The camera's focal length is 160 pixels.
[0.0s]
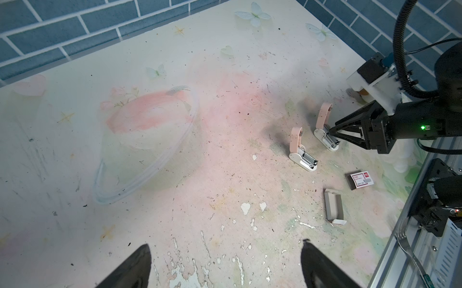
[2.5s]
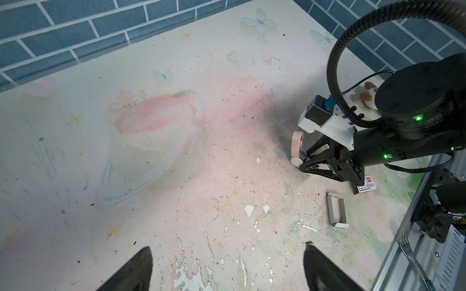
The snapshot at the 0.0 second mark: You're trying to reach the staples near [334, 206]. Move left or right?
Right.
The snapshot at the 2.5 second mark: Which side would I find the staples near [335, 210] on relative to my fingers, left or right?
Right.
